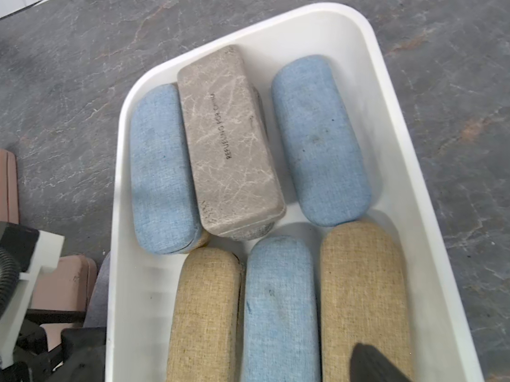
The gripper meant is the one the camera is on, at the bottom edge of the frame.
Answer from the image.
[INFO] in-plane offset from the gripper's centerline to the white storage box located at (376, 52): 111 millimeters right and 67 millimeters up
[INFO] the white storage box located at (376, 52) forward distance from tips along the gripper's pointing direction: 190 millimeters
